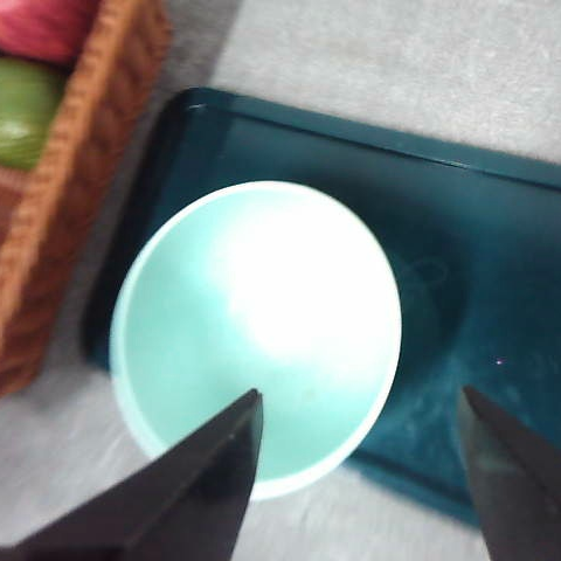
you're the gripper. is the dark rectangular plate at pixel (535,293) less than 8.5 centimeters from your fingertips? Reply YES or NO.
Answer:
NO
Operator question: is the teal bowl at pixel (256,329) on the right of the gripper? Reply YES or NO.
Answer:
NO
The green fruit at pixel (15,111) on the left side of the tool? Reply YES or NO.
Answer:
YES
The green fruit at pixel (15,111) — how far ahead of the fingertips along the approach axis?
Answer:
about 16.6 centimeters
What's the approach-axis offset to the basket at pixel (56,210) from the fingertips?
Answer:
about 13.9 centimeters
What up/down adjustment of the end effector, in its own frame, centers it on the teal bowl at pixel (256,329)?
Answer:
4.6 centimeters down
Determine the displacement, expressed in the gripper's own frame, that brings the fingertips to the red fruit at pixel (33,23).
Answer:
15.8 centimeters left, 9.5 centimeters up, 17.9 centimeters forward
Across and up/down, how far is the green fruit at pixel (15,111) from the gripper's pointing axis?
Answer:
16.7 centimeters left, 5.5 centimeters up
